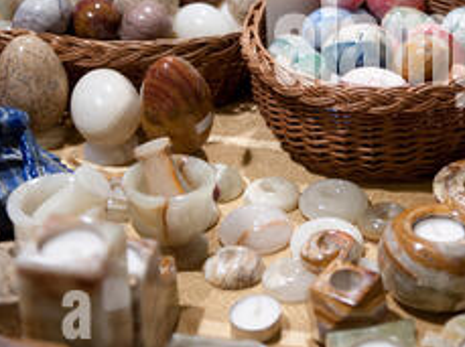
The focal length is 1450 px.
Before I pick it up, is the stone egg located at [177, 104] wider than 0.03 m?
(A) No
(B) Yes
(B)
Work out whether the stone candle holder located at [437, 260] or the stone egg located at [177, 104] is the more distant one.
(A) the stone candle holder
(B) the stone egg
(B)
